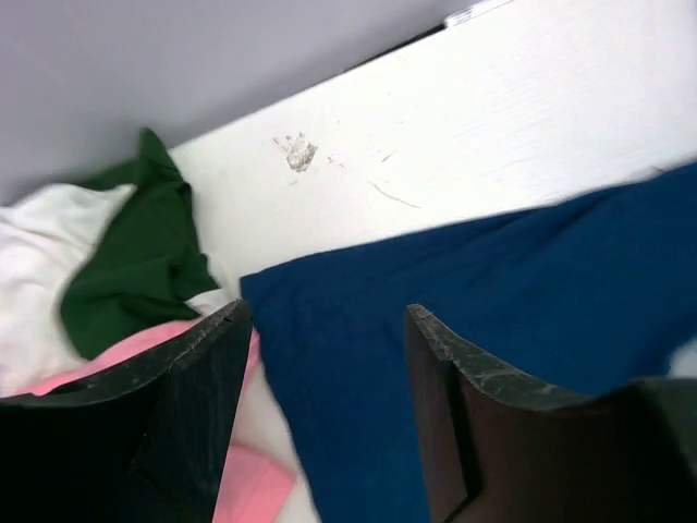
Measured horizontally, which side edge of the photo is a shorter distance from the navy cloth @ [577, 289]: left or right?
right

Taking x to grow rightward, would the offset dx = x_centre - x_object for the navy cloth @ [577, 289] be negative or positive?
negative

